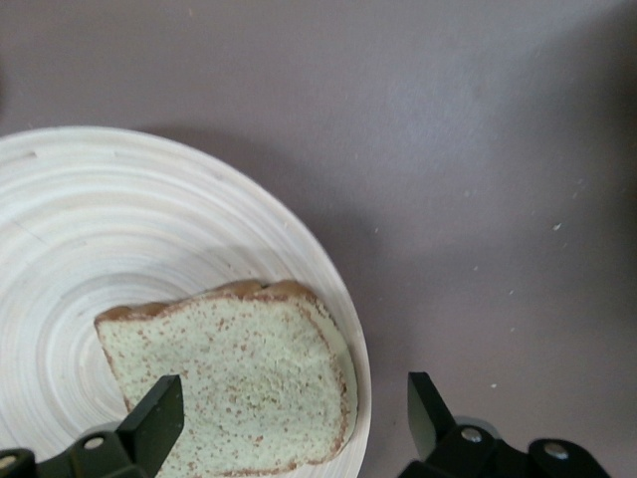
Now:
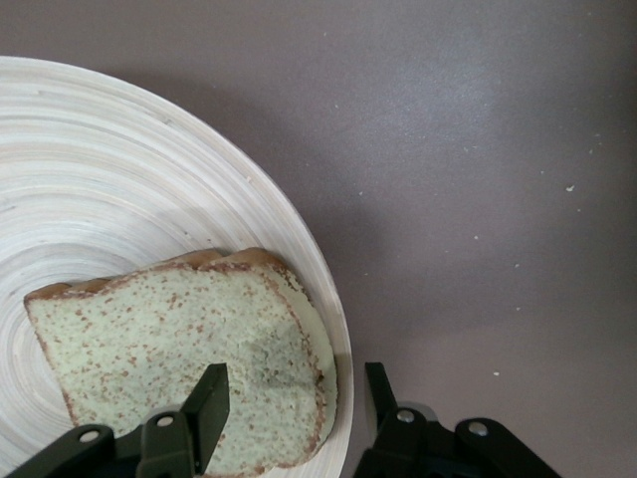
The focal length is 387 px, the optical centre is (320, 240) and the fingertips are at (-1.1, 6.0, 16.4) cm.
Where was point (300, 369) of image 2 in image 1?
[328, 382]
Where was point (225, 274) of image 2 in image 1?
[266, 303]
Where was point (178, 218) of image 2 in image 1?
[223, 253]
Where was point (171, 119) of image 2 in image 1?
[222, 176]
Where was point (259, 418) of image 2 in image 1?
[292, 423]
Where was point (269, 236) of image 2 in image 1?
[300, 270]
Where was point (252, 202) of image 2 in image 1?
[288, 243]
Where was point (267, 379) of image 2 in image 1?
[299, 390]
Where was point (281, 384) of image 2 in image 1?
[311, 395]
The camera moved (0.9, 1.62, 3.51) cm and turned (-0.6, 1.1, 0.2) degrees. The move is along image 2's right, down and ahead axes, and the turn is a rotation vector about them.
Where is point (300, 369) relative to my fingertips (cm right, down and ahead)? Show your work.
In image 1: (328, 382)
Lens distortion: small
Corrected for the turn = (328, 382) rotated by (0.6, -1.1, -0.2) degrees = (321, 377)
Shift in x = 321 - 300 = 21 px
Pixels from centre = 321 - 320 = 1 px
Depth = (focal length × move right - pixels from centre × move ahead) / shift = (387 × 0.9 - 1 × 3.51) / 21 = (348.3 - 3.51) / 21 = 344.79 / 21 = 16.4 cm
Right of the camera = (x - centre x) × depth / focal length = (300 - 320) × 16.4 / 387 = -0.8 cm
Down from the camera = (y - centre y) × depth / focal length = (369 - 240) × 16.4 / 387 = 5.5 cm
Offset = (right, down, depth) - fingertips = (-0.8, 5.5, 16.4) - (-1.1, 6.0, 16.4) = (0.3, -0.5, 0.0) cm
If I closed now, would that point be between the fingertips? yes
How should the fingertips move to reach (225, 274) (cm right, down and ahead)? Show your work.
In image 1: (266, 303)
Lens distortion: small
Corrected for the turn = (266, 303) rotated by (0.6, -1.1, -0.2) degrees = (259, 299)
Shift in x = 259 - 225 = 34 px
Pixels from centre = 259 - 320 = -61 px
Depth = (focal length × move right - pixels from centre × move ahead) / shift = (387 × 0.9 - (-61) × 3.51) / 34 = (348.3 - (-214.11)) / 34 = 562.41 / 34 = 16.5 cm
Right of the camera = (x - centre x) × depth / focal length = (225 - 320) × 16.5 / 387 = -4.1 cm
Down from the camera = (y - centre y) × depth / focal length = (274 - 240) × 16.5 / 387 = 1.4 cm
Offset = (right, down, depth) - fingertips = (-4.1, 1.4, 16.5) - (-1.1, 6.0, 16.4) = (-3.0, -4.6, 0.1) cm
If I closed now, would that point be between the fingertips? no
